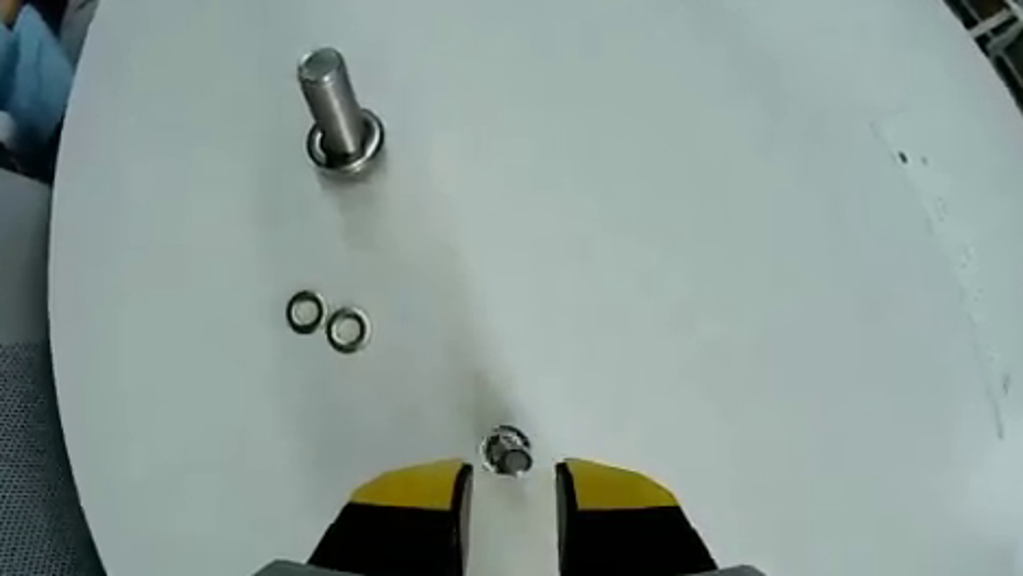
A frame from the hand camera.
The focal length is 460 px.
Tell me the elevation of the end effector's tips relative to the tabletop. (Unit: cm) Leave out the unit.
5.2
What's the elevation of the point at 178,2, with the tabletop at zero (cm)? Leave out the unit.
0.0
